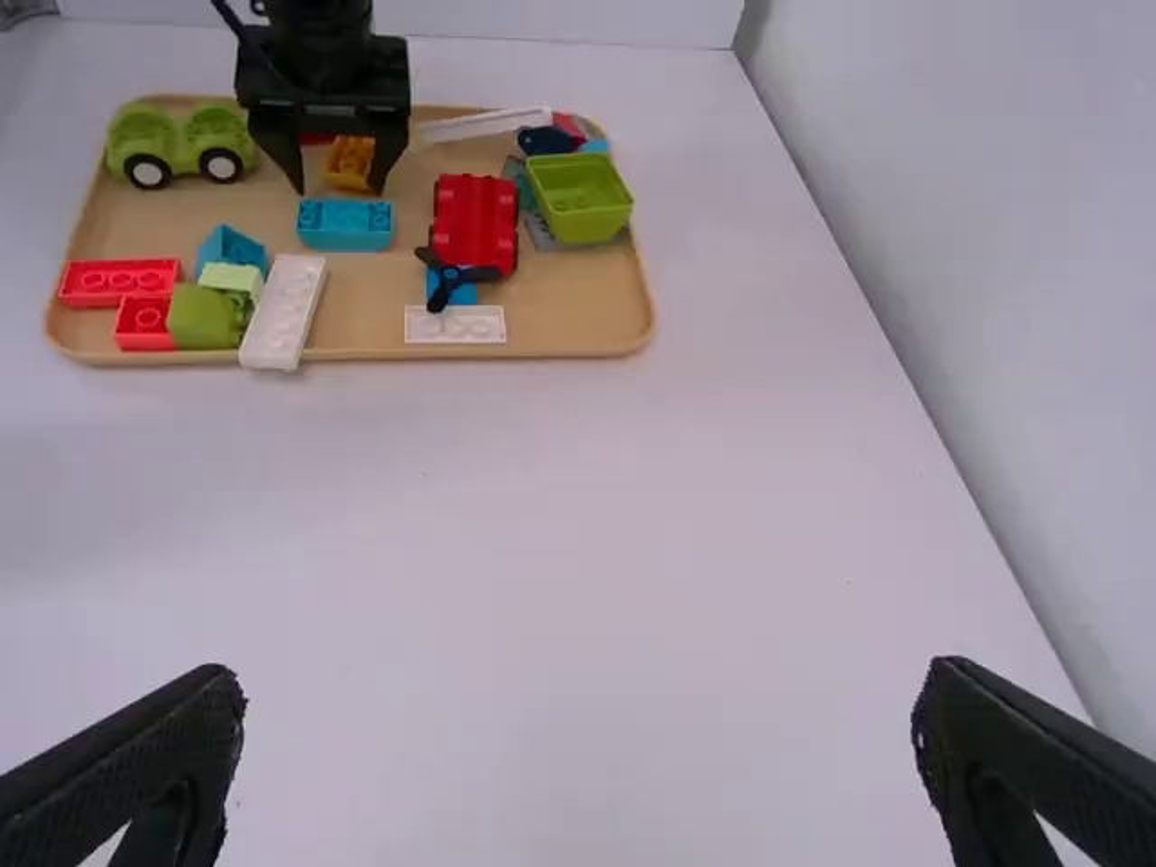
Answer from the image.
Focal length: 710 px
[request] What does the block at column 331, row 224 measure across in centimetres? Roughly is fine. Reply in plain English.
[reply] The width across the block at column 331, row 224 works out to 4 centimetres.
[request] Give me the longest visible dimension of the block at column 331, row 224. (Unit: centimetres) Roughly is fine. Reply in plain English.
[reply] Measured end to end, the block at column 331, row 224 is approximately 6 centimetres.
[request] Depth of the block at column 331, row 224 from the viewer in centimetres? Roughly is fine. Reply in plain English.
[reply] The distance from the camera to the block at column 331, row 224 is 48 centimetres.
